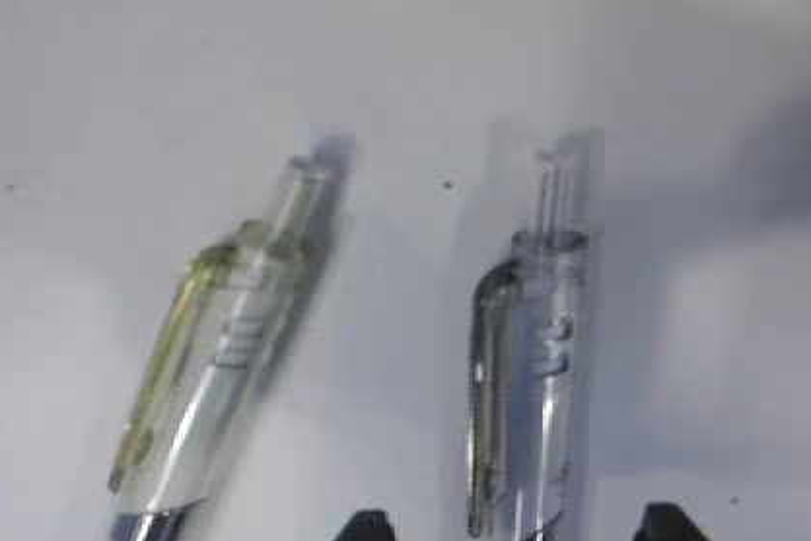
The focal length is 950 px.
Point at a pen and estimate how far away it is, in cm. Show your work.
Position in the image: (526, 331)
Edges: (468, 449), (569, 455)
Span in pixels = √((569 − 468)² + (455 − 449)²) = 101 px
Actual span ≈ 1.5 cm
Distance = focal length × actual span / span in pixels = 950 × 1.5 / 101 = 14.1 cm
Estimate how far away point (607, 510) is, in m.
0.152
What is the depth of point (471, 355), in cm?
13.9
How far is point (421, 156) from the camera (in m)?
0.136
